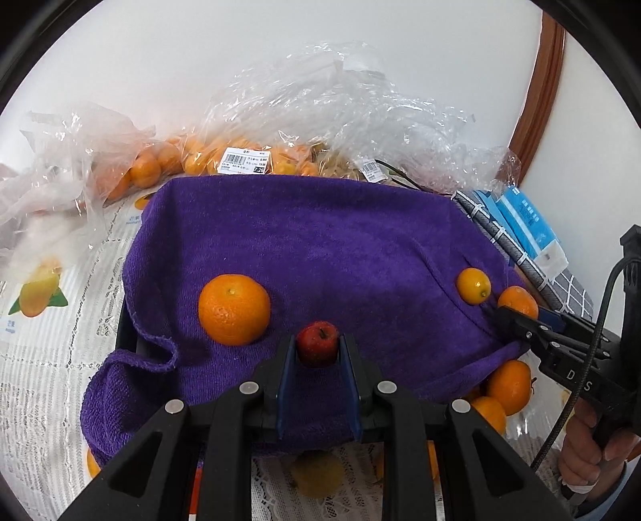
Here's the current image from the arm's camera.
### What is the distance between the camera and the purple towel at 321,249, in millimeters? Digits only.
202

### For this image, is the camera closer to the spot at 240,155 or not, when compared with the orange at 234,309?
no

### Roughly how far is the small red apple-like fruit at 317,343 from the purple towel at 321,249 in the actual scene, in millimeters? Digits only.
109

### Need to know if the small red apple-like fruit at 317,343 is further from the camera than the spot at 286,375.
yes

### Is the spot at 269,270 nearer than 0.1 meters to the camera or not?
no

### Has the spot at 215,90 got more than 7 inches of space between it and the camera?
yes

